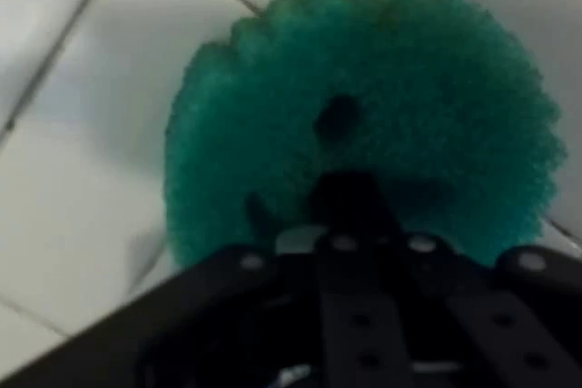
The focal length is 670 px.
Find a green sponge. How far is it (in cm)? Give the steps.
Pixel: (376, 80)
Opposite edges: (170, 118), (559, 115)
Size in pixels = √((559 - 170)² + (118 - 115)²) = 389 px
Actual size ≈ 9.0 cm
Depth = focal length · actual size / size in pixels = 670 · 9.0 / 389 = 15.5 cm
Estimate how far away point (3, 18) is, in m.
0.17
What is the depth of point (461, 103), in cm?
15.0
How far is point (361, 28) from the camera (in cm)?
14.4
